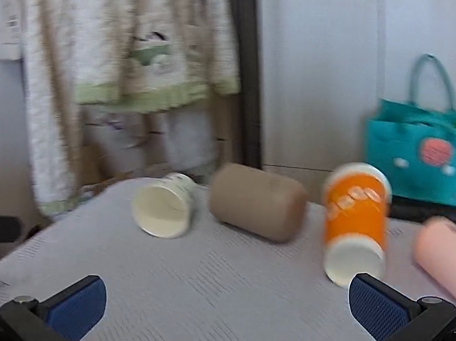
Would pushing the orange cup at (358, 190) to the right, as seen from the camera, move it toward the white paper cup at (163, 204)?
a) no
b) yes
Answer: a)
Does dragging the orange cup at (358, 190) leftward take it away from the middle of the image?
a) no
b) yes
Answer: a)
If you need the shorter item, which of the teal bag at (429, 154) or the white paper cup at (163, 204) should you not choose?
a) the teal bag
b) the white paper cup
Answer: a)
